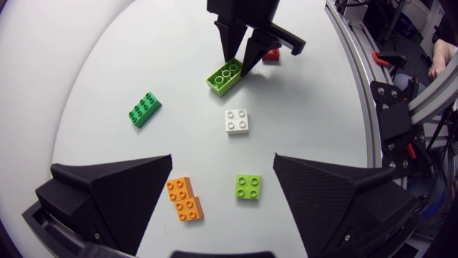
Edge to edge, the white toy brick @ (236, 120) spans 31 mm.
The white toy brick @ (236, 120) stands 22 mm high.
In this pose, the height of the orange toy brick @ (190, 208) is 22 mm.
